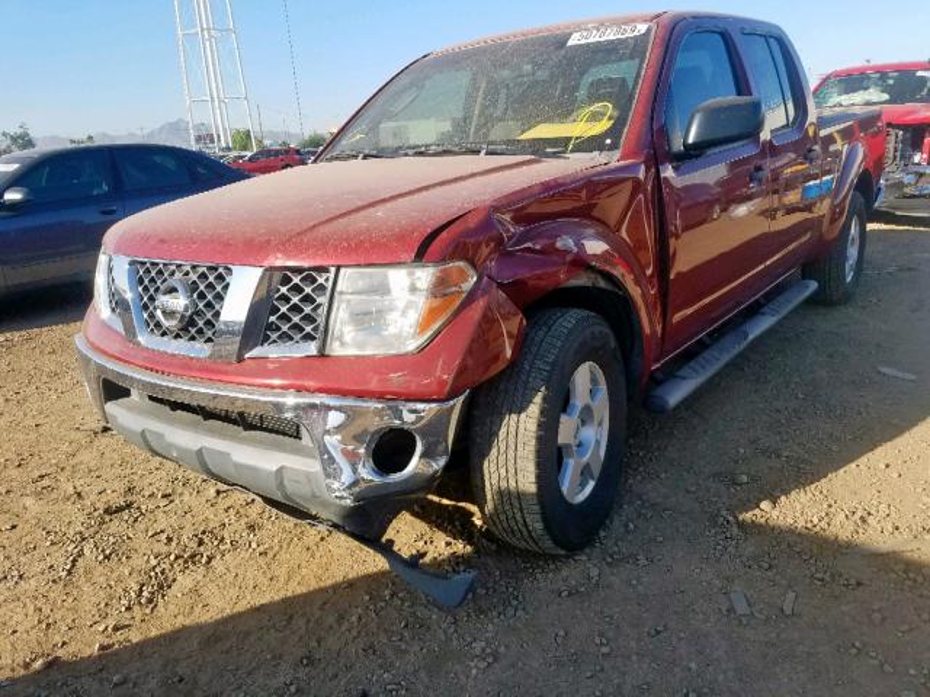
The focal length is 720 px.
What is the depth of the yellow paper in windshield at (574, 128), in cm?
280.1
